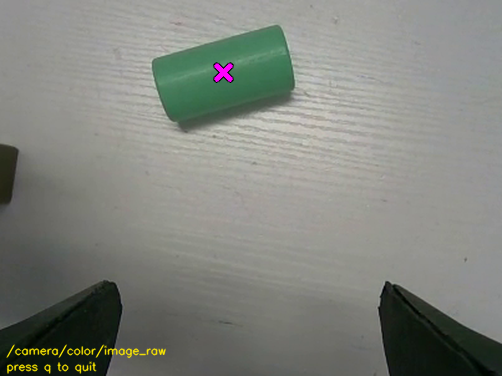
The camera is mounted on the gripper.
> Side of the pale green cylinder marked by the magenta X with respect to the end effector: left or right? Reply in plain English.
Left, I think.
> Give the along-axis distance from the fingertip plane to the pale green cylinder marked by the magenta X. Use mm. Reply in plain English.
Around 109 millimetres forward.
